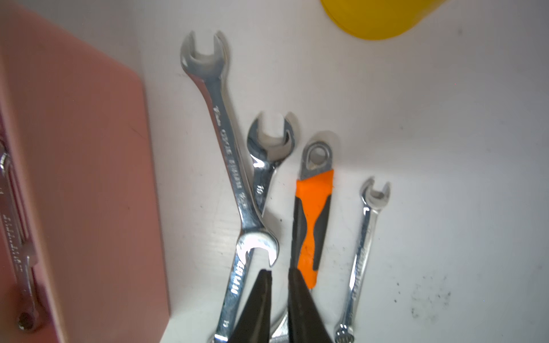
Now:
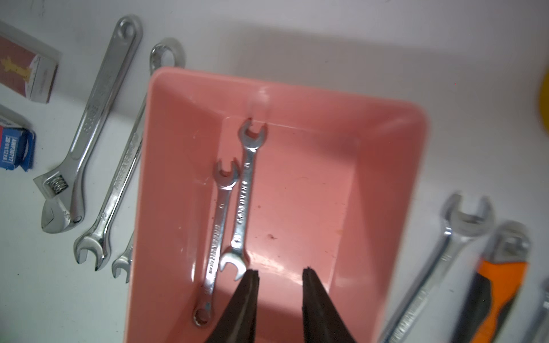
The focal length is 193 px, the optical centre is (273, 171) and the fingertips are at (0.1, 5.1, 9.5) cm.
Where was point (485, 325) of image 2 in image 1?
[305, 245]
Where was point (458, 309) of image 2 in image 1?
[288, 237]
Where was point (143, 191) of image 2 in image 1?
out of view
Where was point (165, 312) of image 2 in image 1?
out of view
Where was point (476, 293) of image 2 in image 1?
[294, 217]
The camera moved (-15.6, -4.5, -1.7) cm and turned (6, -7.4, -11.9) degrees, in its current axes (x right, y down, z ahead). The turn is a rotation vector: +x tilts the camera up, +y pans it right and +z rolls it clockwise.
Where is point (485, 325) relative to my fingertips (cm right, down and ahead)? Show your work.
Same point in image 1: (305, 245)
Lens distortion: small
Corrected for the turn = (305, 245) rotated by (-6, 7.4, 11.9) degrees = (314, 280)
Parallax in x = 314 - 485 = -171 px
Pixels from centre = 314 - 273 = 41 px
Depth = (focal length × move right - pixels from centre × move ahead) / parallax = (193 × (-15.6) - 41 × (-1.7)) / (-171) = (-3010.8 - (-69.7)) / (-171) = -2941.1 / (-171) = 17.2 cm
Right of the camera ≈ 19.0 cm
Down from the camera ≈ 13.0 cm
Offset = (right, down, depth) - fingertips = (19.0, 13.0, 17.2) - (0.1, 5.1, 9.5) = (18.9, 7.9, 7.7) cm
Would closing now pinch that exact spot? no
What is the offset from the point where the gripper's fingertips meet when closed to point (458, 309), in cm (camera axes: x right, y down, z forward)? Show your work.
Same point in image 1: (288, 237)
Lens distortion: small
Corrected for the turn = (288, 237) rotated by (-6, 7.4, 11.9) degrees = (297, 266)
Parallax in x = 297 - 458 = -161 px
Pixels from centre = 297 - 273 = 24 px
Depth = (focal length × move right - pixels from centre × move ahead) / parallax = (193 × (-15.6) - 24 × (-1.7)) / (-161) = (-3010.8 - (-40.8)) / (-161) = -2970 / (-161) = 18.4 cm
Right of the camera ≈ 17.7 cm
Down from the camera ≈ 12.4 cm
Offset = (right, down, depth) - fingertips = (17.7, 12.4, 18.4) - (0.1, 5.1, 9.5) = (17.6, 7.3, 8.9) cm
Would closing now pinch that exact spot? no
